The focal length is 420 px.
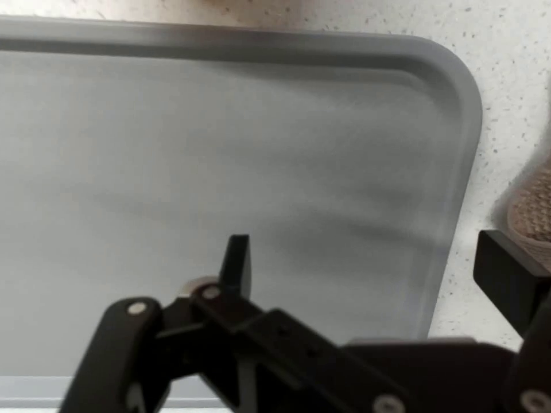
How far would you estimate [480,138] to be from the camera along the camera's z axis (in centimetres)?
27.6

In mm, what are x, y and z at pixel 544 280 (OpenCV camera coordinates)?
(78, 21, 120)

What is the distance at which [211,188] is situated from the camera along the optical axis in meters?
0.286

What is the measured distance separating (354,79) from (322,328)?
0.200 metres

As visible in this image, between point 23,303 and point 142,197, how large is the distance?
0.136 meters

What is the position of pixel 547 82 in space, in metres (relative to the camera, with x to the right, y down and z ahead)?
(0.172, -0.078, 0.260)

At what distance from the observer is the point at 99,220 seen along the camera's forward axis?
295mm

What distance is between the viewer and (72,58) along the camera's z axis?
0.246 metres

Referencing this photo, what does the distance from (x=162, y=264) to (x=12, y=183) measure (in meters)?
0.112

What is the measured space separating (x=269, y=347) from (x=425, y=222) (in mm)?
240

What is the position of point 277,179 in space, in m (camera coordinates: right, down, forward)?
(0.001, -0.018, 0.284)

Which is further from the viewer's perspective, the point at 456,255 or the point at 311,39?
the point at 456,255

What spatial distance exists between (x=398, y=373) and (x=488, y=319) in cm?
31.0

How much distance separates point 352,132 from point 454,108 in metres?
0.063

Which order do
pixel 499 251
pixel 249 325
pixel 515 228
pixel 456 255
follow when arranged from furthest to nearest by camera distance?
pixel 456 255
pixel 515 228
pixel 499 251
pixel 249 325

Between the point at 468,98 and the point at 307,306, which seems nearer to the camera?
the point at 468,98

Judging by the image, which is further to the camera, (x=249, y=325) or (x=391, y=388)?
(x=249, y=325)

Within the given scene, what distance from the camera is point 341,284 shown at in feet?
1.069

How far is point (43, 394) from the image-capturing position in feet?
1.174

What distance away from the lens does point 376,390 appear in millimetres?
72

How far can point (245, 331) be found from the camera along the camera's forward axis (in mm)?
92

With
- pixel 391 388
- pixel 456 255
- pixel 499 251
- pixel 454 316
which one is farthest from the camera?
pixel 454 316

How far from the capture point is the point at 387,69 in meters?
0.251
